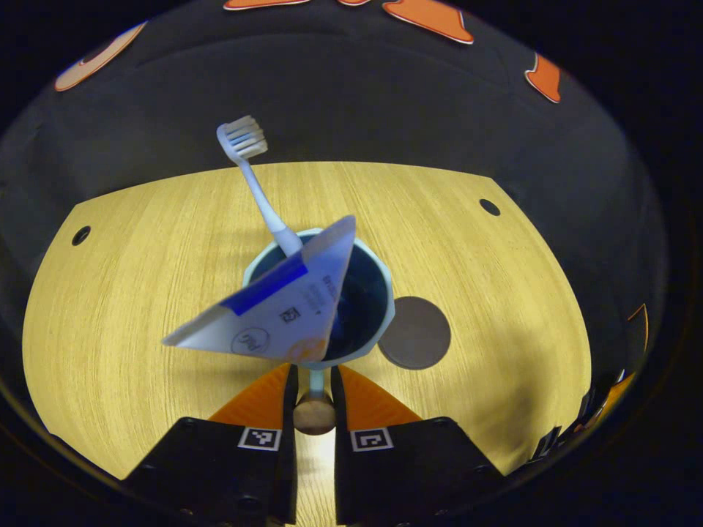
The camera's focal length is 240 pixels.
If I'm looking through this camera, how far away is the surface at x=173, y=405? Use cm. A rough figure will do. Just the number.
15
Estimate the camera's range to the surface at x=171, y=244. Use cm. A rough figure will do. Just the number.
27
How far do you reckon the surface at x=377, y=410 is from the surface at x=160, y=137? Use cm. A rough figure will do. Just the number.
51
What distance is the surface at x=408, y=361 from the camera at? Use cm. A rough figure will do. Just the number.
23
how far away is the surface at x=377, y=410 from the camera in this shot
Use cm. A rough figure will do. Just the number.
8
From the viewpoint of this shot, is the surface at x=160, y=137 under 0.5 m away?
Yes.
